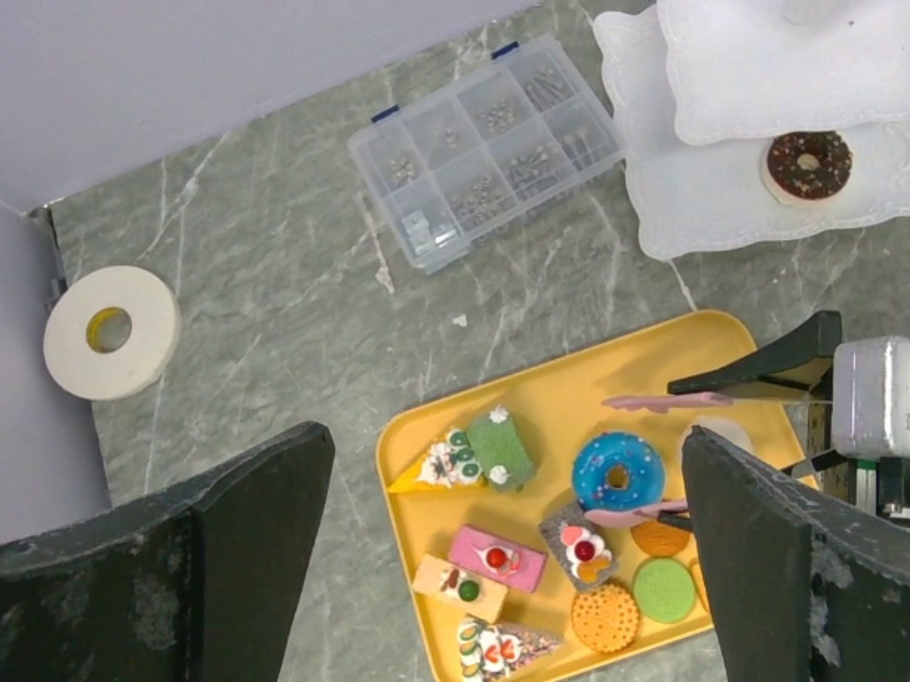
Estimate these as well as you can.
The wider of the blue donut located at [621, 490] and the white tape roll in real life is the white tape roll.
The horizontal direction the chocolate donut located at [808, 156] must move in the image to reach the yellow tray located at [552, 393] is left.
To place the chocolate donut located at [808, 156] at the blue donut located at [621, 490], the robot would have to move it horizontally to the left in the image.
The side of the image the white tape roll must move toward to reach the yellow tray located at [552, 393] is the right.
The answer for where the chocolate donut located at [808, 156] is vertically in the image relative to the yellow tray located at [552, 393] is up.
